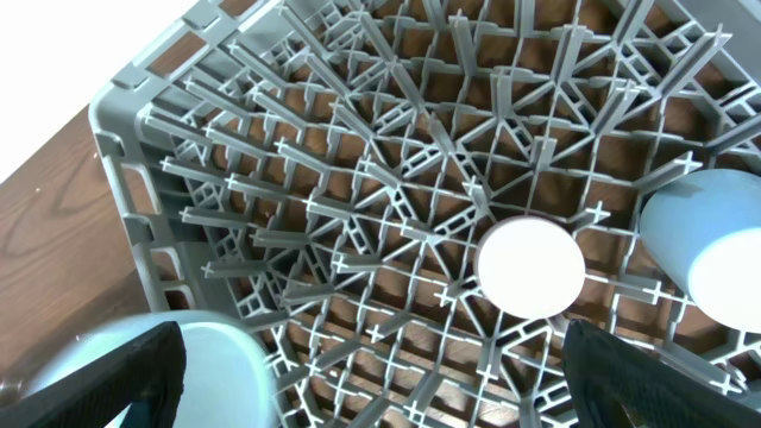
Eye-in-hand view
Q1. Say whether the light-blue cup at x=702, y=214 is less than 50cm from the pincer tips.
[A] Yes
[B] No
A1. A

